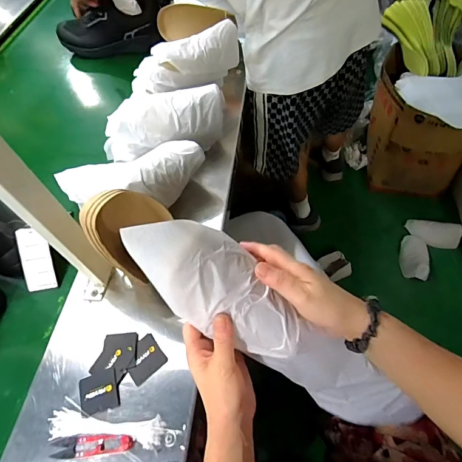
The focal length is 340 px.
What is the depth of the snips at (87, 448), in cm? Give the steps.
Endpoints: (52, 446), (134, 442)
True size ≈ 10.5 cm
Size in pixels = √((134 − 52)² + (446 − 442)²) = 82 px
Distance from the camera = focal length × true size ÷ size in pixels = 340 × 10.5 ÷ 82 = 43.5 cm
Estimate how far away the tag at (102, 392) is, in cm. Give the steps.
Endpoints: (79, 399), (118, 386)
True size ≈ 5.6 cm
Size in pixels = √((118 − 79)² + (399 − 386)²) = 41 px
Distance from the camera = focal length × true size ÷ size in pixels = 340 × 5.6 ÷ 41 = 46.4 cm
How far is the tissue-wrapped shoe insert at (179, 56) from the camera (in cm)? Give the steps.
Endpoints: (132, 86), (239, 47)
True size ≈ 23.4 cm
Size in pixels = √((239 − 132)² + (86 − 47)²) = 114 px
Distance from the camera = focal length × true size ÷ size in pixels = 340 × 23.4 ÷ 114 = 69.8 cm
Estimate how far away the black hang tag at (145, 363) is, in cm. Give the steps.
Endpoints: (129, 375), (160, 347)
True size ≈ 6.0 cm
Size in pixels = √((160 − 129)² + (375 − 347)²) = 42 px
Distance from the camera = focal length × true size ÷ size in pixels = 340 × 6.0 ÷ 42 = 48.6 cm
